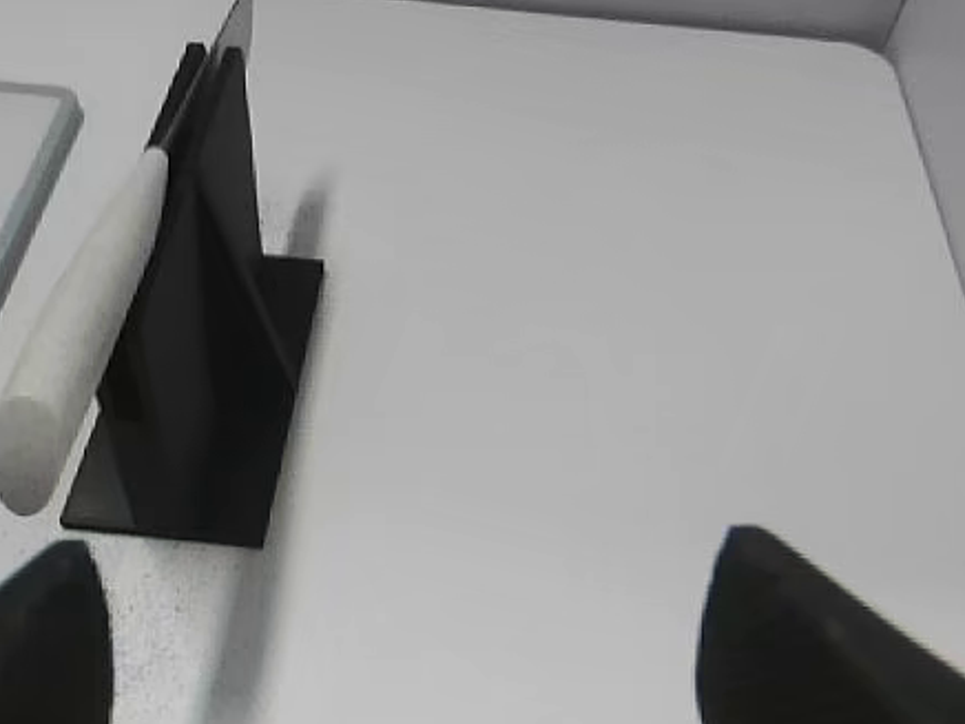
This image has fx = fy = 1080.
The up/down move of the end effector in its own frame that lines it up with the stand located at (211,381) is 9.4 centimeters down.
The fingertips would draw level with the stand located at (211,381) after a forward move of 28.3 centimeters.
